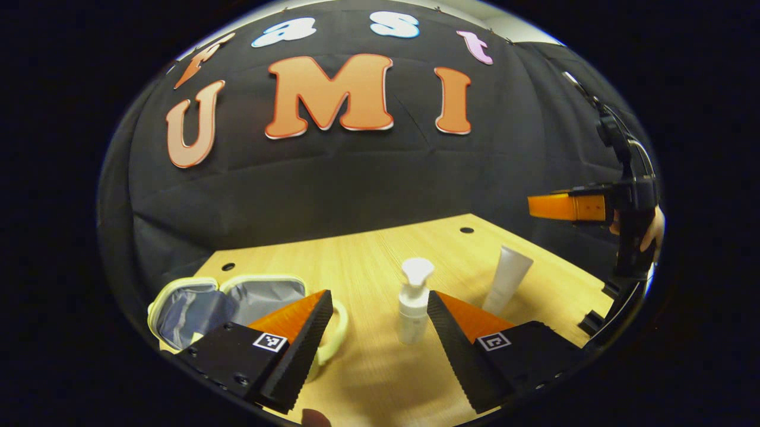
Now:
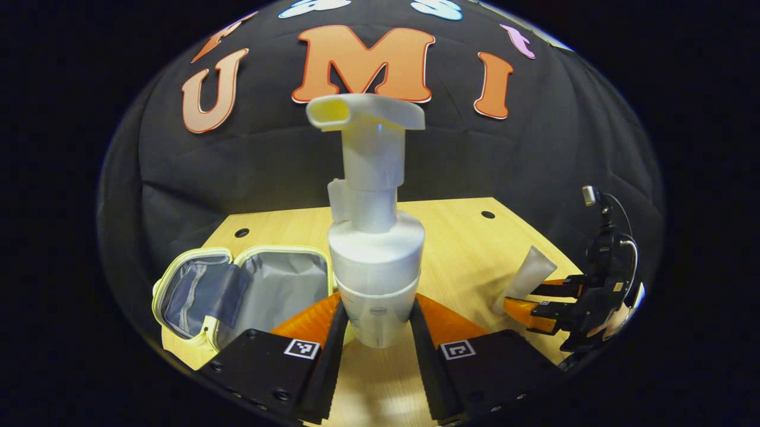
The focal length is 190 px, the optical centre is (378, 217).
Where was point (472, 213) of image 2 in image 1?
[450, 230]
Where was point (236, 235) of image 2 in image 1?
[223, 268]
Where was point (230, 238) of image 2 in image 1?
[217, 271]
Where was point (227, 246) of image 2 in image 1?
[214, 277]
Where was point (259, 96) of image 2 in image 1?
[237, 133]
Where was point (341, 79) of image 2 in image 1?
[309, 113]
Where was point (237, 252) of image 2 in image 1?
[223, 281]
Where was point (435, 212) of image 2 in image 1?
[413, 234]
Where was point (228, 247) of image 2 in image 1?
[215, 277]
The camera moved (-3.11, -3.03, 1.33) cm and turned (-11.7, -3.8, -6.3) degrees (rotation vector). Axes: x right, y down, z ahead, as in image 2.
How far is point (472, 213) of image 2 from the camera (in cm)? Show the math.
Match in image 1: (450, 230)
Lens distortion: too large to triangulate
Depth ≈ 63.5 cm
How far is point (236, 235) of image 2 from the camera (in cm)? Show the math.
Match in image 1: (223, 268)
Lens distortion: too large to triangulate
Depth ≈ 52.3 cm
